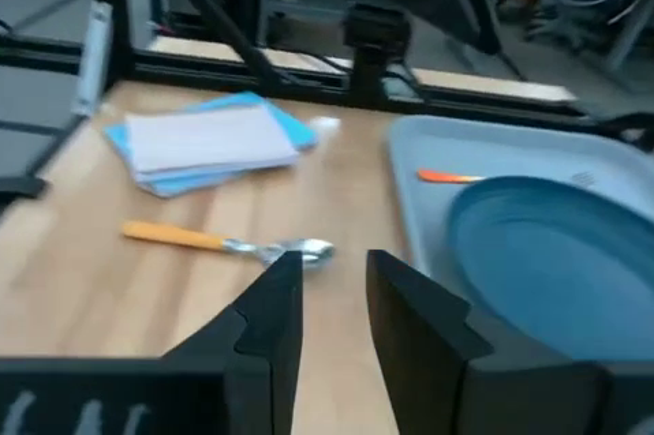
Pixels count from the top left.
sideways alignment to the spoon at (227,243) (centimeters; use signs: + is right) ... -6.5
the spoon at (227,243) distance from lens (centimeters) ... 38.8
